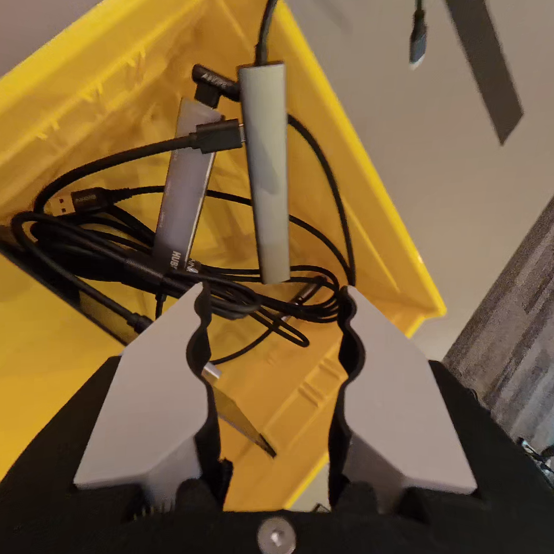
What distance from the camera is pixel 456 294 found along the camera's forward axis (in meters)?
0.37

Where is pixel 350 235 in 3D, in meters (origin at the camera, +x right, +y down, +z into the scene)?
(0.047, -0.024, 0.210)

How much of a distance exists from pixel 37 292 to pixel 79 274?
1.54 inches

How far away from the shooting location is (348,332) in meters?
0.10

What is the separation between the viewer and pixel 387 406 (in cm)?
7.3

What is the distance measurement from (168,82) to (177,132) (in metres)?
0.04

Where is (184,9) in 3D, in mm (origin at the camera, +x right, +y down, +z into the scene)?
(-38, -107, 148)

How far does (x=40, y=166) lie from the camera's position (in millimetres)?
151

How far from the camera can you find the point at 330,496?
0.30 m

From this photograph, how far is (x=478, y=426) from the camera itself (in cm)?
6.9

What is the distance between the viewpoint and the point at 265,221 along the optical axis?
0.604ft

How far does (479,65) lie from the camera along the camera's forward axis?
0.34 metres

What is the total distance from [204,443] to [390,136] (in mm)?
307

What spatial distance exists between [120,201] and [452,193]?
0.31 m

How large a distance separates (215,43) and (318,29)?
127 millimetres

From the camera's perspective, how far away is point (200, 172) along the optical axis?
0.17 meters

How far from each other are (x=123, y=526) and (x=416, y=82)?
0.36 meters

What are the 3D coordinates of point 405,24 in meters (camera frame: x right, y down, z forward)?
(0.106, -0.203, 0.297)
